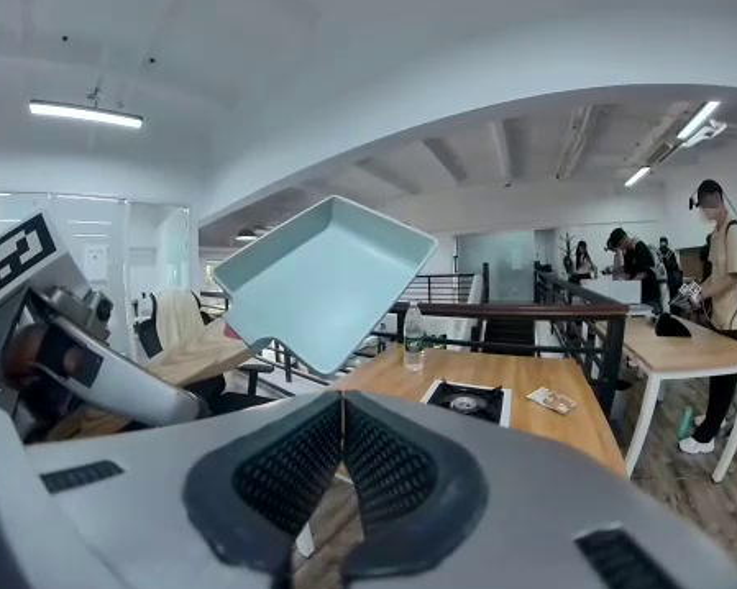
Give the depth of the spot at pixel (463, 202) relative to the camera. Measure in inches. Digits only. 236.4
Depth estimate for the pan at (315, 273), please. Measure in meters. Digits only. 0.265
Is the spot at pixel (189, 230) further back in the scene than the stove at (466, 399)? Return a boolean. True
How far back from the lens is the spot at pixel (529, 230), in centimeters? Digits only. 561.5
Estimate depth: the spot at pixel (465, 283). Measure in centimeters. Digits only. 624.3
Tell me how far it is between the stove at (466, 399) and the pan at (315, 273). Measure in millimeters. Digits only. 653
